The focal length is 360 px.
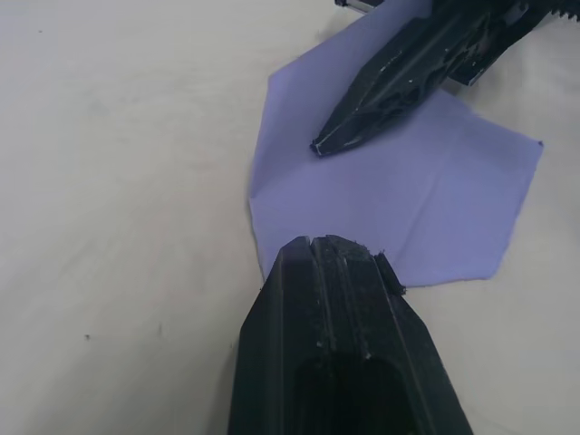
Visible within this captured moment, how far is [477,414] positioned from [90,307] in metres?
0.107

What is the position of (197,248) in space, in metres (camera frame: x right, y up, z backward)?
(-0.029, -0.010, -0.111)

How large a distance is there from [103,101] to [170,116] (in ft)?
0.102

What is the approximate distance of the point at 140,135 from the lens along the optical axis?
0.455 ft

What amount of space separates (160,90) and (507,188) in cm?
14.8

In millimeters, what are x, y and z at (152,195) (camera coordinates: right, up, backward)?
(-47, 7, -122)

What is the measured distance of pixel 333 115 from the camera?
0.402ft

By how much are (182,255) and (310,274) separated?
5.6cm

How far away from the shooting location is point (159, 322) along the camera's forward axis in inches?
3.89

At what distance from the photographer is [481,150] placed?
14.4 cm

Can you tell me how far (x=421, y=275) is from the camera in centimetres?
11.0

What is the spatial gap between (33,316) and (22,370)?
1.4cm

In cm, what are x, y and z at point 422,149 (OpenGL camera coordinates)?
(5.1, 2.6, -13.7)

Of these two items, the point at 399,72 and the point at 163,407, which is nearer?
the point at 163,407

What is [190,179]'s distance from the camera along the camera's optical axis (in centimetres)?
12.6

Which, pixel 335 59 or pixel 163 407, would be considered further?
pixel 335 59

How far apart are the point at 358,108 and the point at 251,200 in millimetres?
46

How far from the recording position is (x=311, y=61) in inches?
4.66

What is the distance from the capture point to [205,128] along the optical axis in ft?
0.465

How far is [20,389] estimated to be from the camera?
8.6cm
